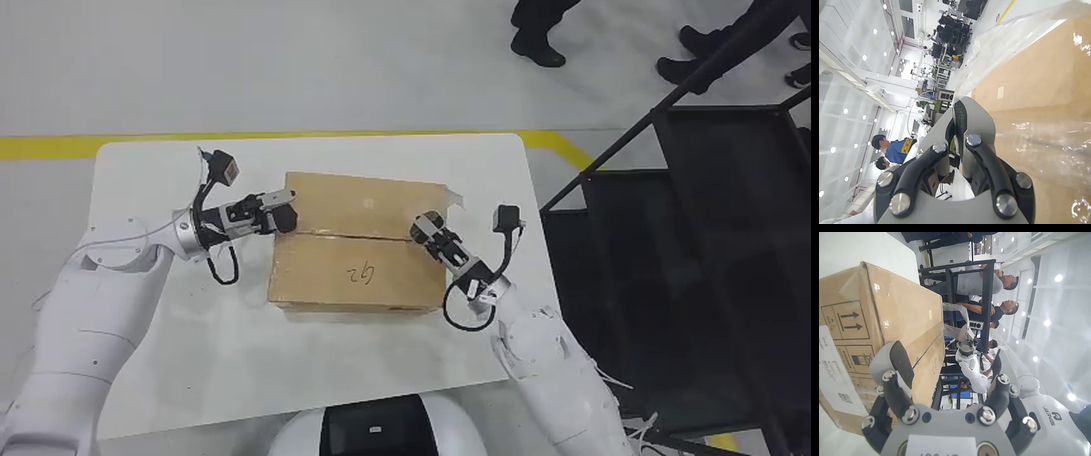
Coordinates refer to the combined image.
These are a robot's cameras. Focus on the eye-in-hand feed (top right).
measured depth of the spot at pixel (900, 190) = 6.3 cm.
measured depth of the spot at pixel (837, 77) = 437.8 cm.
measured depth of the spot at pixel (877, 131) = 650.2 cm.
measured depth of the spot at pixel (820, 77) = 385.3 cm.
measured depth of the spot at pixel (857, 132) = 568.3 cm.
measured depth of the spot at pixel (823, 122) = 409.4 cm.
